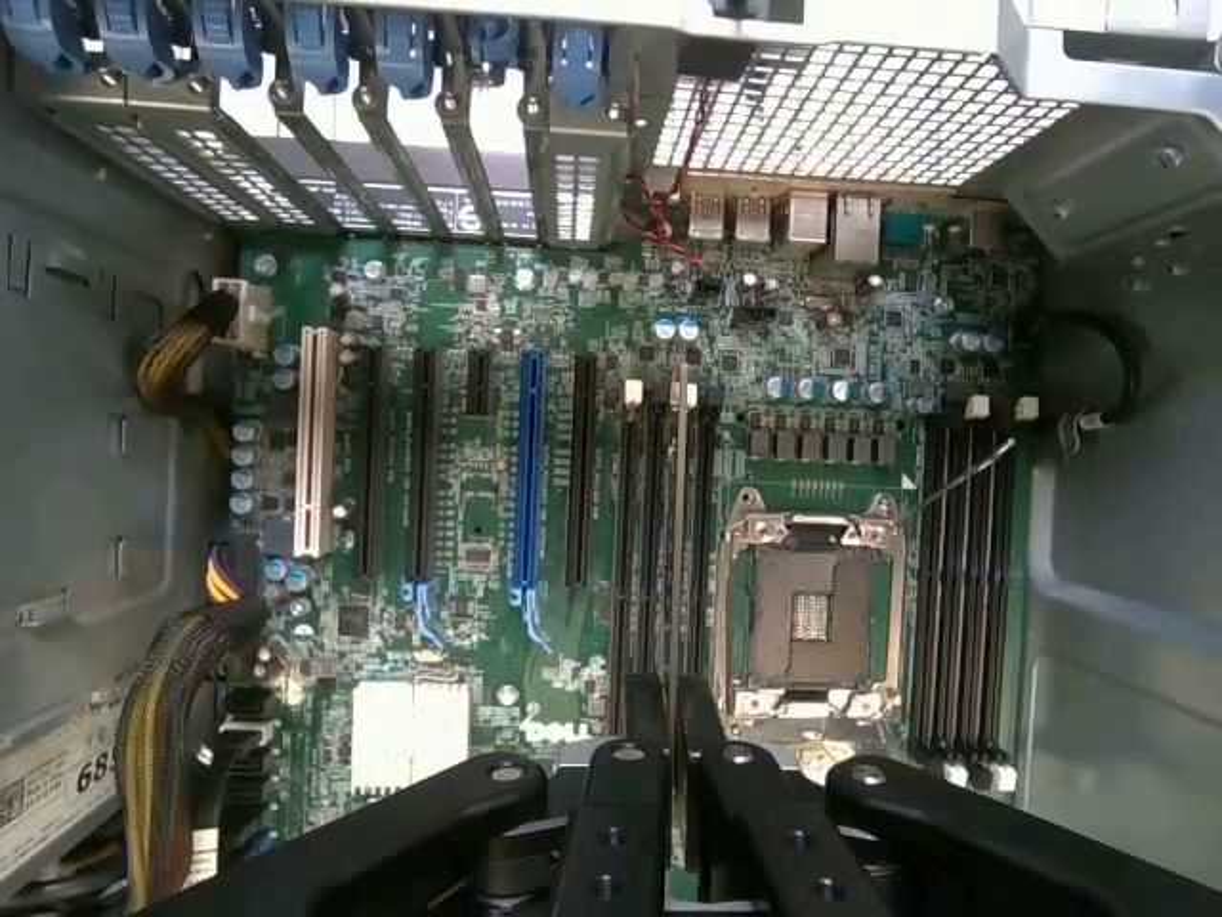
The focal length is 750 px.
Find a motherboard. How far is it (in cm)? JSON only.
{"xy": [537, 476], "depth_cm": 29.1}
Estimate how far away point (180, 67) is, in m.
0.178
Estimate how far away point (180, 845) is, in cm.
22.2
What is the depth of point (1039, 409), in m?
0.307
